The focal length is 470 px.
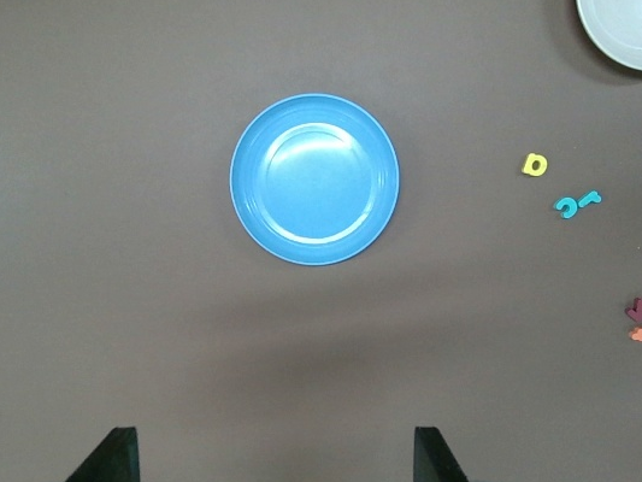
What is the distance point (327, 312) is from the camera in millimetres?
594

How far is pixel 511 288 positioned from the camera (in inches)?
23.11

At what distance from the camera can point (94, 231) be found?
1.916 ft

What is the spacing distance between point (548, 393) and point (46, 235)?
26.80 inches

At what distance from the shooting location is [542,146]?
0.564m

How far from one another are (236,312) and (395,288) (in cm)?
20.5

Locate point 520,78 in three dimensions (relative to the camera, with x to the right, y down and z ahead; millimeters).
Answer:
(232, -188, 554)

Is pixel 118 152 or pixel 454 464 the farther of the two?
pixel 118 152

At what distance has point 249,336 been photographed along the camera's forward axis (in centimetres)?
60.0

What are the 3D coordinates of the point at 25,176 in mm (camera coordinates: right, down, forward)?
(-371, -81, 576)

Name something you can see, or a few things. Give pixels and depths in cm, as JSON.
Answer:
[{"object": "blue plate", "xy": [314, 180], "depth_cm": 56.7}]

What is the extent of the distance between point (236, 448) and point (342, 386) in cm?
17.2

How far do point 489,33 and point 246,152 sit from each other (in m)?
0.312

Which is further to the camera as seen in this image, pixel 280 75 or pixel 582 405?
pixel 582 405

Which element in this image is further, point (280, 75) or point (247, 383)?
point (247, 383)

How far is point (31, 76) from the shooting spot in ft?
1.836

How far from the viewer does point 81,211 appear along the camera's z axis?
22.86 inches

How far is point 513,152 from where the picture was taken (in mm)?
565
